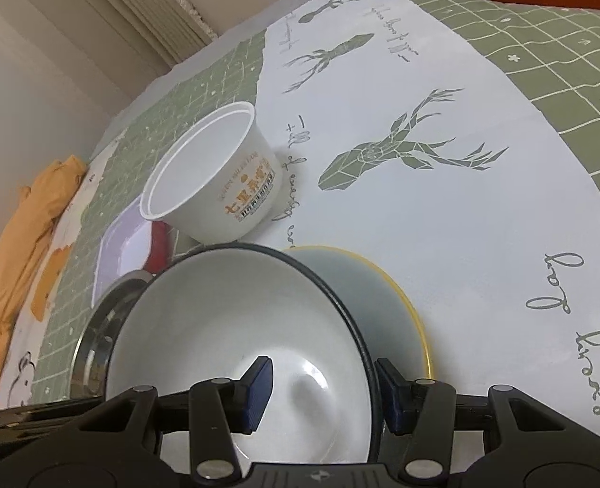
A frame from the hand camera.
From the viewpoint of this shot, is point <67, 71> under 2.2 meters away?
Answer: Yep.
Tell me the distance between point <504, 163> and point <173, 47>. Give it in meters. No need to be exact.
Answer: Just about 2.26 meters.
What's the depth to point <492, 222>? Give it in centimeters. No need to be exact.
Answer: Close to 21 centimeters.
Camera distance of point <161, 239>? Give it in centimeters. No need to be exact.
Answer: Roughly 40 centimeters from the viewpoint.
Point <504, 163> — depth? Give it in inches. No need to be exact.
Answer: It's roughly 9 inches from the lens.
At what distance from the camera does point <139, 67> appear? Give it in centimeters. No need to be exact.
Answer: About 187 centimeters from the camera.
